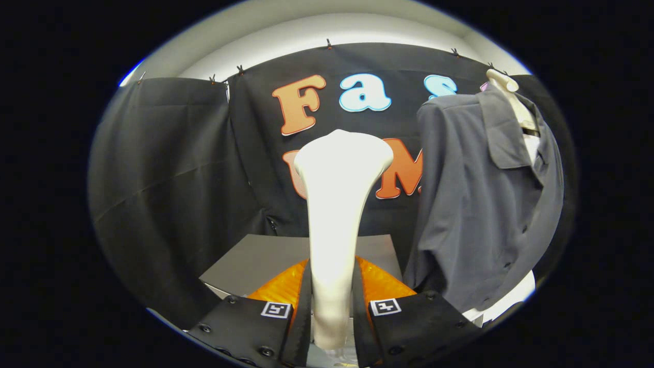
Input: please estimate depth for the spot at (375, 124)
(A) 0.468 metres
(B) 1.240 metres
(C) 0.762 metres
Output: (C) 0.762 metres
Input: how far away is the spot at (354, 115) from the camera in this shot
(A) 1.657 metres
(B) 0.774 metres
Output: (B) 0.774 metres
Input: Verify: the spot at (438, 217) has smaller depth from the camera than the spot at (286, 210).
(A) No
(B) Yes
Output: (B) Yes
